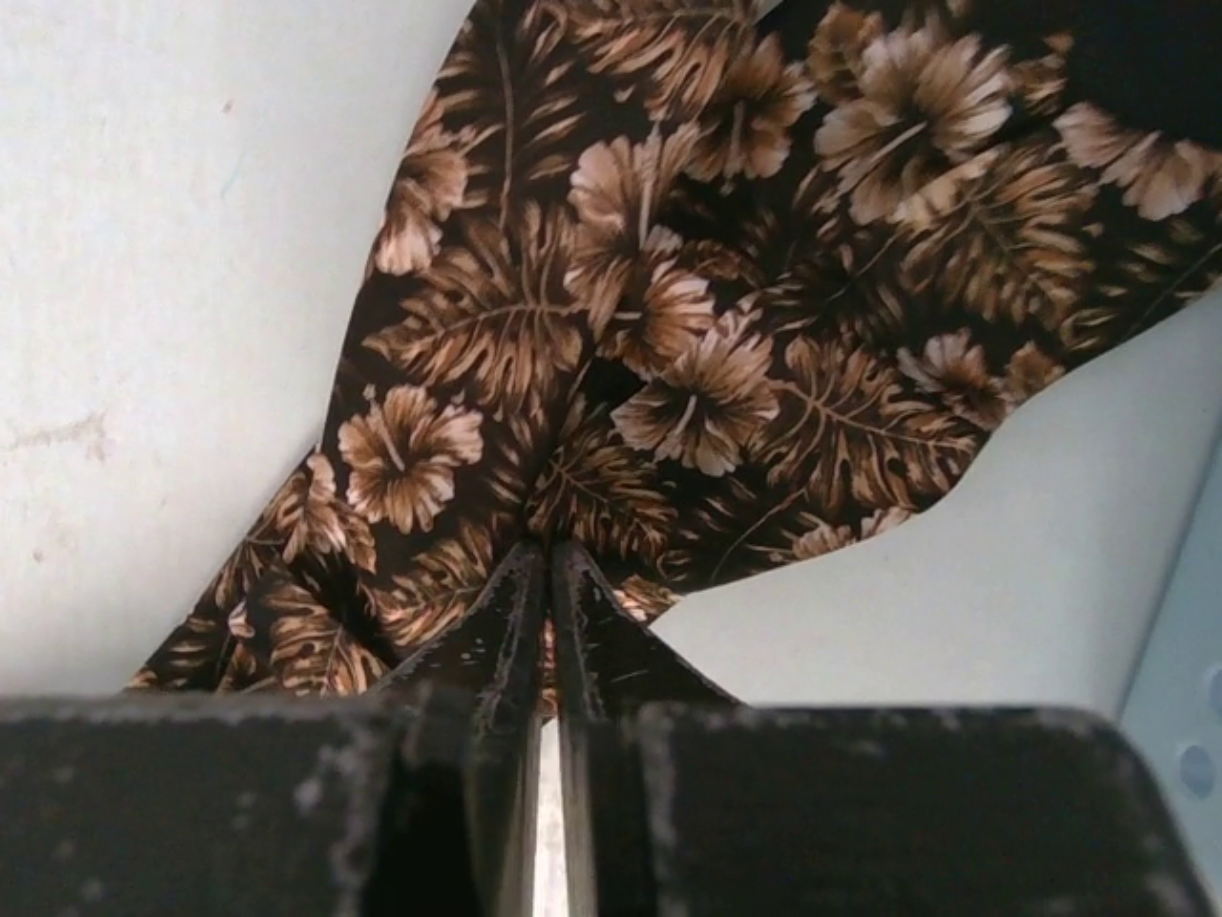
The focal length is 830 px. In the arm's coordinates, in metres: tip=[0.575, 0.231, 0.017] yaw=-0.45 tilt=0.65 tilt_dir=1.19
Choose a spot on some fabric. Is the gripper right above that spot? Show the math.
Fabric: pixel (776, 234)
Going straight down, the gripper lands at: (545, 558)
Offset right in the image ≈ 0.039 m
Offset up in the image ≈ 0.057 m
Image right, in the arm's axes = (cos(yaw), sin(yaw)) = (cos(-0.45), sin(-0.45)) = (0.900, -0.435)
Image up, in the arm's axes = (-sin(yaw), cos(yaw)) = (0.435, 0.900)
Move = offset right × image right + offset up × image up = 0.039 × (0.900, -0.435) + 0.057 × (0.435, 0.900) = (0.060, 0.034) m
Target = tip + move = (0.575, 0.231) + (0.060, 0.034) = (0.635, 0.265) m
Distance to move = √(0.060² + 0.034²) = 0.069 m
Lined up (within 0.02 m)? 0.069 ≥ 0.02, so no
